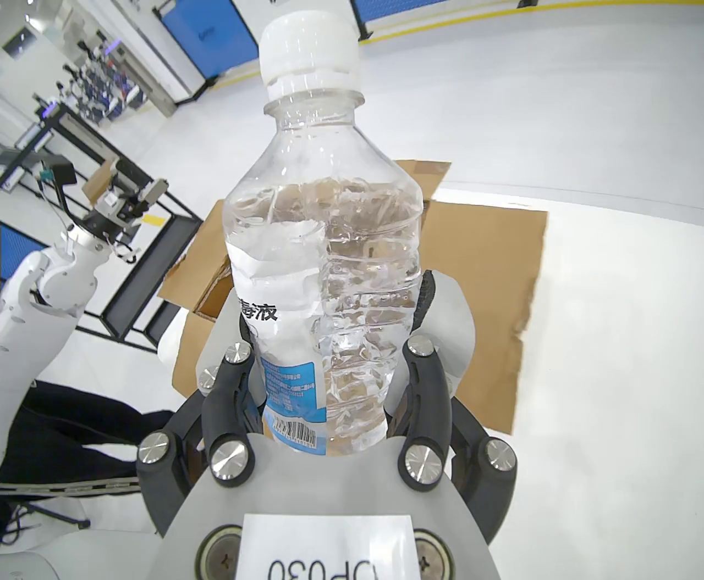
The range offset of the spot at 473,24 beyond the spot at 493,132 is 0.52 metres.
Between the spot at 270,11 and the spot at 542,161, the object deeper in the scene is the spot at 270,11.
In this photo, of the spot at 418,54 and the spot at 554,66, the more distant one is the spot at 418,54.
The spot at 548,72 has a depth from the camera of 1.36 metres.
